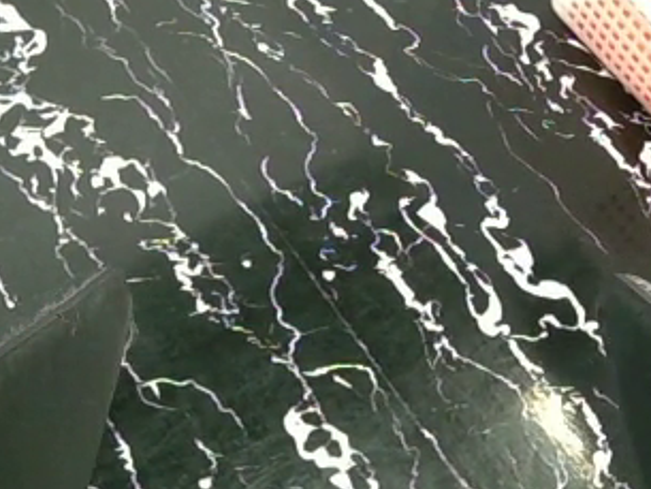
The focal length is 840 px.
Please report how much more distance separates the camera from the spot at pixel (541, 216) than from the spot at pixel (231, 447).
Approximately 88 mm.
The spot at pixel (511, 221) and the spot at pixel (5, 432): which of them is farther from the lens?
The spot at pixel (511, 221) is farther.
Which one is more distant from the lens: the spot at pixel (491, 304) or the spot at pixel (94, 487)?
The spot at pixel (491, 304), by depth.
